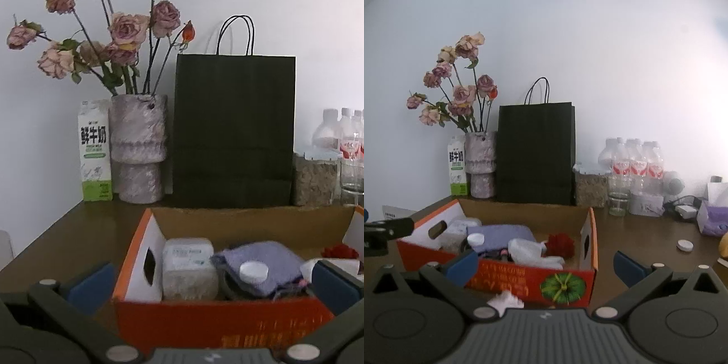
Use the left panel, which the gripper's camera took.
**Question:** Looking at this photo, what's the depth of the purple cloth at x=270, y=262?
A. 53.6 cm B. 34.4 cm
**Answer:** B

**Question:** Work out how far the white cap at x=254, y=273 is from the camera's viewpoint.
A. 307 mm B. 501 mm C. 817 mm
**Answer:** A

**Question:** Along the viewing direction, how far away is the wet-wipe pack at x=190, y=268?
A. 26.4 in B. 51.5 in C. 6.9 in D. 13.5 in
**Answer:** D

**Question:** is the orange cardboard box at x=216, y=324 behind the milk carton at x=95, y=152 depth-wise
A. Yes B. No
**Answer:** B

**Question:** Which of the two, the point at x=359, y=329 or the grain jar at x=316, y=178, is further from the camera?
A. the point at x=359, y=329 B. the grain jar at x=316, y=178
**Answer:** B

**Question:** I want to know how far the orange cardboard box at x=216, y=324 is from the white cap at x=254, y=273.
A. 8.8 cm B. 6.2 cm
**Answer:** A

